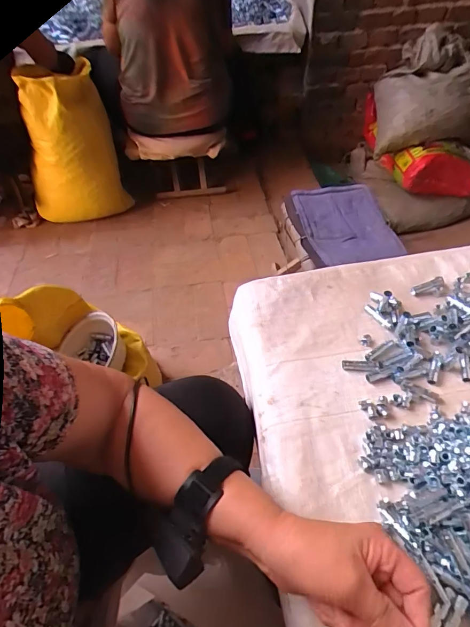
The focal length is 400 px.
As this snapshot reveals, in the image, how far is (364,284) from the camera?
0.58m

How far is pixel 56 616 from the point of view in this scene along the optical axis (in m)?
0.34

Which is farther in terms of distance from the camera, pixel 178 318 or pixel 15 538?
pixel 178 318

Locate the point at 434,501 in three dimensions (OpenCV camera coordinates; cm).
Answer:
(19.6, 18.5, 38.9)

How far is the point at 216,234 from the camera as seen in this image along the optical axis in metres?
1.53

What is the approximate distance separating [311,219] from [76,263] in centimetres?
87.1

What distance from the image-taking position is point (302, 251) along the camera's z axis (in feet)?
3.29

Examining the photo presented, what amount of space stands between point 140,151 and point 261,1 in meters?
1.02

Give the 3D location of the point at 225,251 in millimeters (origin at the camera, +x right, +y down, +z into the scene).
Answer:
(-34, -222, 1415)

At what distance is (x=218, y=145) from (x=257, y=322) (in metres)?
1.11

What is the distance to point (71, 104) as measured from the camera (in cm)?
116.6

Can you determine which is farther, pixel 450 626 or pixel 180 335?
pixel 180 335

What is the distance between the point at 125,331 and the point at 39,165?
2.665 ft

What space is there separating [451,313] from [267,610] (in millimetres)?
504

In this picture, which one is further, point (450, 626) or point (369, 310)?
point (369, 310)

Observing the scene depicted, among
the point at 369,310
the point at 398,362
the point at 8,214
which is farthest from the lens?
the point at 8,214

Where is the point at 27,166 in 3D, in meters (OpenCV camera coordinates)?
(-0.709, -0.502, 1.348)

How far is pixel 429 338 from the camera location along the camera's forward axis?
1.719ft

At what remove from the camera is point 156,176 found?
153.1cm

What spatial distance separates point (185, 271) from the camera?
134.1 centimetres

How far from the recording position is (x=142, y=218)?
1611 mm

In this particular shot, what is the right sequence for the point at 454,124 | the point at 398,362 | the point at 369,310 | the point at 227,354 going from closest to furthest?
the point at 398,362, the point at 369,310, the point at 227,354, the point at 454,124

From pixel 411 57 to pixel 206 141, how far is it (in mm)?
1211
